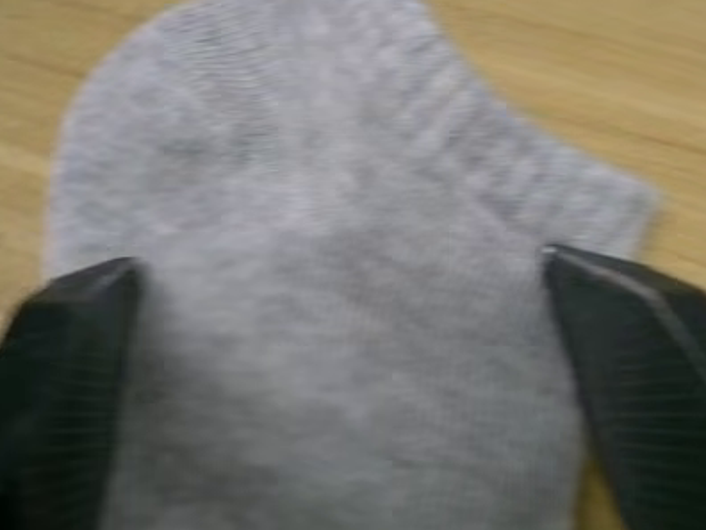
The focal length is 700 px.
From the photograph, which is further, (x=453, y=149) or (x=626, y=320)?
(x=453, y=149)

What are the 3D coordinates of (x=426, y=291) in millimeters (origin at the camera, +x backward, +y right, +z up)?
(-102, 10, -4)

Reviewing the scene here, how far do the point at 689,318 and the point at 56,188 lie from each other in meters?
0.092

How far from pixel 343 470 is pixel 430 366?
18 mm

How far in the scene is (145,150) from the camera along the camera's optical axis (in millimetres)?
110

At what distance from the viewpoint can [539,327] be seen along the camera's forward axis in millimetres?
102

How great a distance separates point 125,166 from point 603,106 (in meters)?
0.082

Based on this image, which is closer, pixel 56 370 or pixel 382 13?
pixel 56 370

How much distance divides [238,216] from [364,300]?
2.3cm

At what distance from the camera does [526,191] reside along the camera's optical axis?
11.1 cm

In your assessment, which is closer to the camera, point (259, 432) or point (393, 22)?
point (259, 432)

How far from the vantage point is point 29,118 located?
0.388ft

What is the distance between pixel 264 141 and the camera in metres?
0.110

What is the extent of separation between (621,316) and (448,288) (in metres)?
0.025

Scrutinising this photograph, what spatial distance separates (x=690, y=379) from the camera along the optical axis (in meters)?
0.074

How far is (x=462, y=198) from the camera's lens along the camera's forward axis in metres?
0.108

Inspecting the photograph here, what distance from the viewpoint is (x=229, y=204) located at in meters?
0.106

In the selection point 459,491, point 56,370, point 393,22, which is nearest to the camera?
point 56,370

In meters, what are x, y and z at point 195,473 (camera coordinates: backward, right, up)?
(-0.092, -0.021, -0.027)

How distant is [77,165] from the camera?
0.111 metres

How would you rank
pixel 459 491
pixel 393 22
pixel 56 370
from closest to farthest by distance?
pixel 56 370 < pixel 459 491 < pixel 393 22

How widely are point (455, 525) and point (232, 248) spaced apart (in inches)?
1.85

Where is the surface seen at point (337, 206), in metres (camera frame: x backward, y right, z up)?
(-0.104, -0.002, 0.009)
